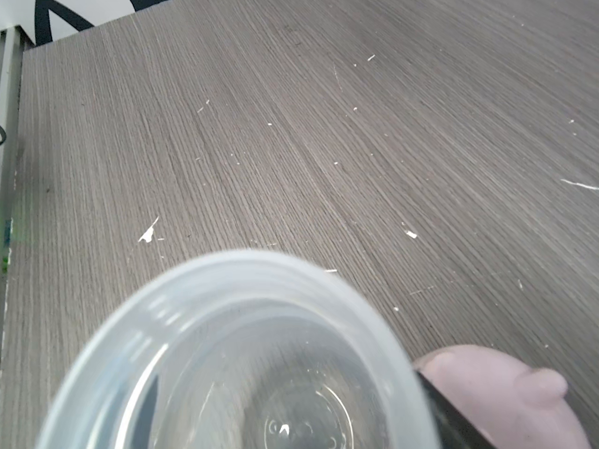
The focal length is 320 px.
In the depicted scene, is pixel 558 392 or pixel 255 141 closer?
pixel 558 392

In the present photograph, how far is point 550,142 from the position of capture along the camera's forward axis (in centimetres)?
22.8

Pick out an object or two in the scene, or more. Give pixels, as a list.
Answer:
- translucent bottle [231, 281]

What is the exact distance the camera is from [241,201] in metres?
0.22

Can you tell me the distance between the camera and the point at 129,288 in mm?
198

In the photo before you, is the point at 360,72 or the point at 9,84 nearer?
the point at 360,72

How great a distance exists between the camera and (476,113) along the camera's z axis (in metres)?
0.25

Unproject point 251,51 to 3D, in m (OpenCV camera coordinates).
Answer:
(-0.051, -0.168, 0.315)

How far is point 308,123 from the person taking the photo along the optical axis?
0.26 m

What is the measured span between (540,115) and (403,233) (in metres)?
0.15

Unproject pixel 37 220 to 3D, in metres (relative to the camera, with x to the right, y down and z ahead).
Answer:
(-0.201, -0.003, 0.230)

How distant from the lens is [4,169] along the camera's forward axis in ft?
0.85

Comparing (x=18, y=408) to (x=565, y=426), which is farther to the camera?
(x=18, y=408)

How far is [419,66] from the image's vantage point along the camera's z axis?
0.918 ft

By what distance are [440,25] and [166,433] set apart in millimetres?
373

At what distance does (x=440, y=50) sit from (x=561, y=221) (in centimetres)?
17.5

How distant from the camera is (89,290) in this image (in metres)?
0.20

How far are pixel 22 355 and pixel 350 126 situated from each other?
0.859ft
